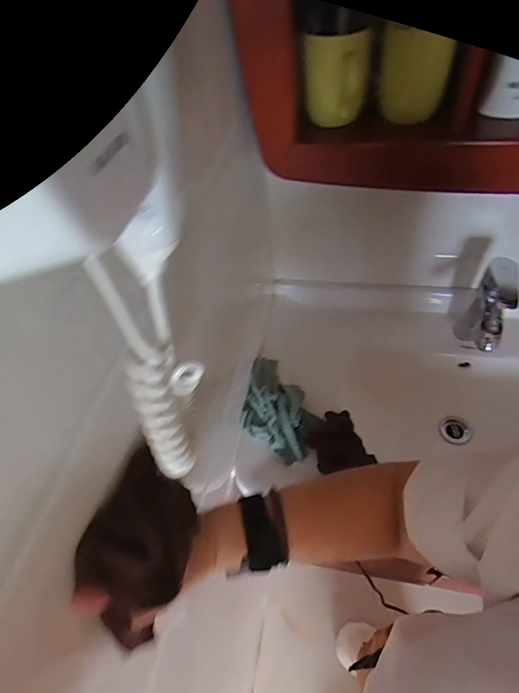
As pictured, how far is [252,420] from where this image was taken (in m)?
0.715

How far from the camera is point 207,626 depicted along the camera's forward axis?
116.6 centimetres

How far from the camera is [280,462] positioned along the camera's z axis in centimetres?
68.2

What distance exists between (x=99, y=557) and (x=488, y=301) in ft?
2.269

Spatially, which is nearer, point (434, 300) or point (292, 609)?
point (434, 300)

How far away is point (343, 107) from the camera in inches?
20.01

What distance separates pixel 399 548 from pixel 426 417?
1.794ft

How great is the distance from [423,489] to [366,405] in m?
0.541

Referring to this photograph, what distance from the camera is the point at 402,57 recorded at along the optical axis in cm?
52.0

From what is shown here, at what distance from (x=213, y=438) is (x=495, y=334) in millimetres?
492

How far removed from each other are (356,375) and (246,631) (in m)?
0.861

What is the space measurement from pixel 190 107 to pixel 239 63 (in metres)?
0.087

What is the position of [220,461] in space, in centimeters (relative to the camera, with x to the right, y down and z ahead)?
(-6.5, 19.1, 67.0)

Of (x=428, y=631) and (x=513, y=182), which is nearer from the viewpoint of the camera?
(x=428, y=631)

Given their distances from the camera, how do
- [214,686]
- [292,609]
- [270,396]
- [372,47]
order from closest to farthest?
[372,47] < [270,396] < [214,686] < [292,609]

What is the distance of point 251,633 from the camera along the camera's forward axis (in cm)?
118.5

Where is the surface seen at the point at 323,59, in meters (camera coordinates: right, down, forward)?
(0.077, -0.347, 0.488)

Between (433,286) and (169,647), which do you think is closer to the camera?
(433,286)

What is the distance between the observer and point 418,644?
0.261 meters

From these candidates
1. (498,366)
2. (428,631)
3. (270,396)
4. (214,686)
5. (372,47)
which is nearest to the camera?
(428,631)

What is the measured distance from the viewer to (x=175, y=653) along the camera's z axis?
111.9 cm

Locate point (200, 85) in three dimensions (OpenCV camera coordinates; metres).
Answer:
(-0.074, -0.329, 0.509)

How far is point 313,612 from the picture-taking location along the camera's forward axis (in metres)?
1.241
